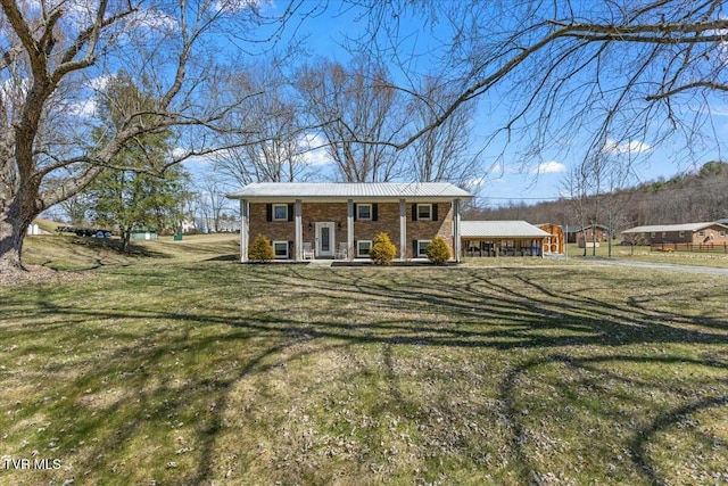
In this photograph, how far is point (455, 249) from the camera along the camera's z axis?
19453 mm

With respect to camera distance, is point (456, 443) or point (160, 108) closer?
point (456, 443)

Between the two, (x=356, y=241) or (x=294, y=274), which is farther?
(x=356, y=241)

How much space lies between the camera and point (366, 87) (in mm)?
3877

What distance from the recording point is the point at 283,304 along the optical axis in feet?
22.8

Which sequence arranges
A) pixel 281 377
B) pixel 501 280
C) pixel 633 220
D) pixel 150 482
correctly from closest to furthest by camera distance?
pixel 150 482 → pixel 281 377 → pixel 501 280 → pixel 633 220

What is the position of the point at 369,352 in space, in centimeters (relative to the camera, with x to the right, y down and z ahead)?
(7, 139, 445)

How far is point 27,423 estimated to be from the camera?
9.93 ft

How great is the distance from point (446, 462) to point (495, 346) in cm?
234

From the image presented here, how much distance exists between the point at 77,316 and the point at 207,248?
1196 inches

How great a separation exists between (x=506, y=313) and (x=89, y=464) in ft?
20.0

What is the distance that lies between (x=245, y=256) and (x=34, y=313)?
12879 millimetres

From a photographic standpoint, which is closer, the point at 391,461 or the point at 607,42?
the point at 391,461

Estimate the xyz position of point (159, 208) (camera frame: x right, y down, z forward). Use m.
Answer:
(-14.35, -2.40, 24.58)

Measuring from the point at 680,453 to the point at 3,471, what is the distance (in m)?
4.99

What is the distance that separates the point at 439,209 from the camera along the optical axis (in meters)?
20.2

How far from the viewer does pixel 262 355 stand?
169 inches

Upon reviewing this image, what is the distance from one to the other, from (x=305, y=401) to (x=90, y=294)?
6.49m

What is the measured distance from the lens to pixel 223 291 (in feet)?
26.7

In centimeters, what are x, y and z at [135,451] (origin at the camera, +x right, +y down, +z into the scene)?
(-177, 162, 271)

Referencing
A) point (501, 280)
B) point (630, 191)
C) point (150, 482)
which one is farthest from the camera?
point (501, 280)

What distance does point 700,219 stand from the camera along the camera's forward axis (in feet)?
175

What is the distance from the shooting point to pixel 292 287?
9.27 m
